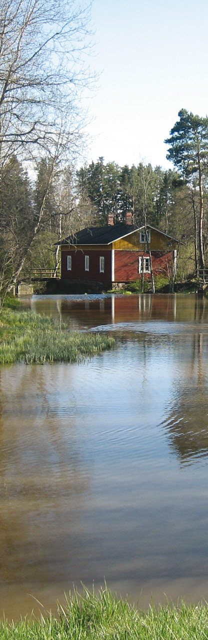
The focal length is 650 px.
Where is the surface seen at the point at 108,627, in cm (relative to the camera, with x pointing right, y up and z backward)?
(2, -167, -351)

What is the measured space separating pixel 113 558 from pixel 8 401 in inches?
229

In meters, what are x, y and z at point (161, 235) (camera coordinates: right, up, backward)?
(5.02, 7.38, -56.22)

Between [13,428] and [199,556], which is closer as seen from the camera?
[199,556]

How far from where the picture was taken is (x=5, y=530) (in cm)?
530

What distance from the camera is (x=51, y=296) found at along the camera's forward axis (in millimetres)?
50656

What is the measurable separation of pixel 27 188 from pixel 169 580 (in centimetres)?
2377

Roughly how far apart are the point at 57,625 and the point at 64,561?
108 centimetres

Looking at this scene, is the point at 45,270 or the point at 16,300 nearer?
the point at 16,300

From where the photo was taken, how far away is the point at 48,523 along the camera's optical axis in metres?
5.44

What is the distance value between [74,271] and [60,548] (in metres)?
56.1

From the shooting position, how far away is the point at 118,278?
180ft

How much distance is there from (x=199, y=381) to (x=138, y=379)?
1.12m

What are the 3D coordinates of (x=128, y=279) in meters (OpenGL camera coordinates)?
(2.10, 3.48, -55.00)

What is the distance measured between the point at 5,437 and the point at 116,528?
3124 millimetres

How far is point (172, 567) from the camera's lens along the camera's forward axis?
15.0 ft

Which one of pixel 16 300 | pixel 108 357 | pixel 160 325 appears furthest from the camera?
pixel 16 300

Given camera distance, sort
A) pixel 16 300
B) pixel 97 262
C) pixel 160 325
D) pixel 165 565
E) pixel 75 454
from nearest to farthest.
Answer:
pixel 165 565, pixel 75 454, pixel 160 325, pixel 16 300, pixel 97 262

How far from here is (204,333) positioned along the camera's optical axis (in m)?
19.7

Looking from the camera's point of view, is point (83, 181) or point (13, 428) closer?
point (13, 428)

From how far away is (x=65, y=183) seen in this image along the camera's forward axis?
24.0 metres

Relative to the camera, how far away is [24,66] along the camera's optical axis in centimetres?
1592

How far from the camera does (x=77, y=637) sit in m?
3.38
